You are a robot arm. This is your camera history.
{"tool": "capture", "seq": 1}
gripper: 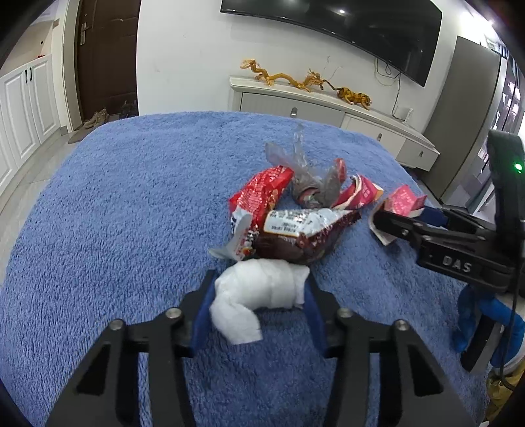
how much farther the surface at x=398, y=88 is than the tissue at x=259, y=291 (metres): 0.942
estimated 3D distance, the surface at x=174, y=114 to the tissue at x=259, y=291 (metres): 0.320
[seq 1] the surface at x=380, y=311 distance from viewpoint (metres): 0.125
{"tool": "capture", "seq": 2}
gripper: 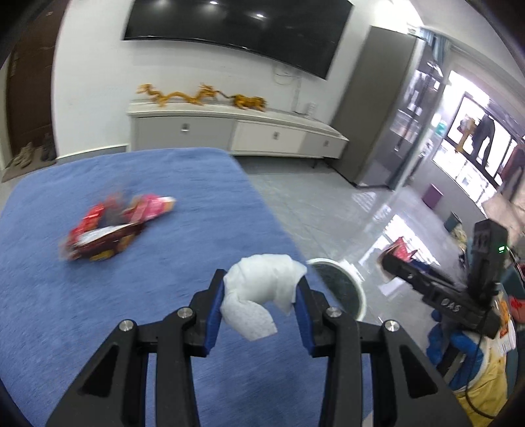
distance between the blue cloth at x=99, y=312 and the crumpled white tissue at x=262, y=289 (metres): 0.200
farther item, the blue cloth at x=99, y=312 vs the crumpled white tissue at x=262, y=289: blue cloth
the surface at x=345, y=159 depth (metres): 1.840
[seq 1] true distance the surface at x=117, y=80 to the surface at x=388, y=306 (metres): 2.153
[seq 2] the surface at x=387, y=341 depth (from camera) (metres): 0.054
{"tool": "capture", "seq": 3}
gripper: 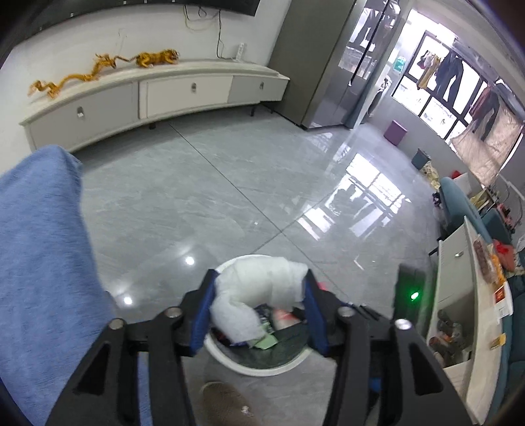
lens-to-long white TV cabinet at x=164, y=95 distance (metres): 0.837
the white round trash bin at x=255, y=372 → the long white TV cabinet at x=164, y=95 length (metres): 1.197
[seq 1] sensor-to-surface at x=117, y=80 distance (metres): 1.120
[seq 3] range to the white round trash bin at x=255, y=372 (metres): 0.274
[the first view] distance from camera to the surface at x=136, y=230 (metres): 0.138
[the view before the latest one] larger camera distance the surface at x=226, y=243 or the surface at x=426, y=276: surface at x=226, y=243
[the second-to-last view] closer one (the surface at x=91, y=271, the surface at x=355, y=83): surface at x=91, y=271
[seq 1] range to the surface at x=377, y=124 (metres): 1.017
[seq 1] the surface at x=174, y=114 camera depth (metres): 0.286
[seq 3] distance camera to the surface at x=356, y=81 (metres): 1.454
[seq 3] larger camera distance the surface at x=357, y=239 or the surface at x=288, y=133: surface at x=288, y=133
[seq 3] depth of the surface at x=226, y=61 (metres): 1.112
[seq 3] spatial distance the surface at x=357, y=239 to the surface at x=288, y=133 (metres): 0.959
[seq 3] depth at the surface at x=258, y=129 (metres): 1.352
